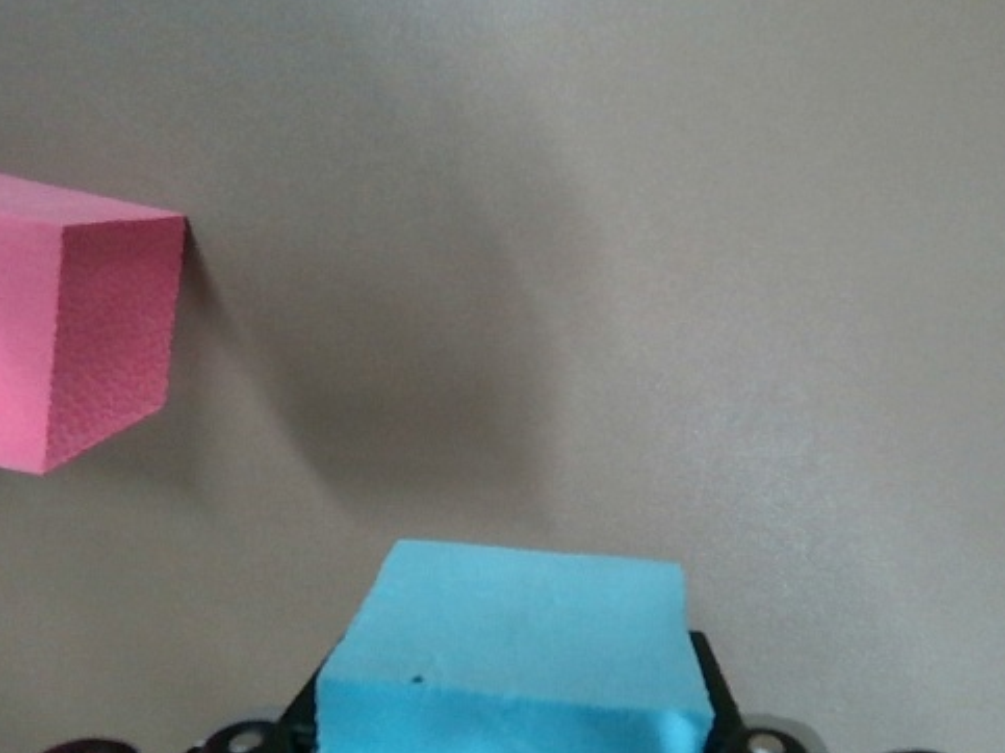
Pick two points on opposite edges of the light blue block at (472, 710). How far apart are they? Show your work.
Physical span: about 5.8 cm
Opposite edges: (319, 710), (710, 710)
Apparent span = 710 - 319 = 391 px
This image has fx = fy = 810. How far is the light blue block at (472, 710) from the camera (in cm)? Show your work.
Depth = focal length * physical span / apparent span = 810 * 5.8 / 391 = 12.0 cm
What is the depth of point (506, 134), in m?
0.228
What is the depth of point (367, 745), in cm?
11.8
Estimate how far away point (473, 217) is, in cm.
23.4
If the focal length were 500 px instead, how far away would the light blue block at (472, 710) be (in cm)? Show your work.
Depth = focal length * physical span / apparent span = 500 * 5.8 / 391 = 7.4 cm
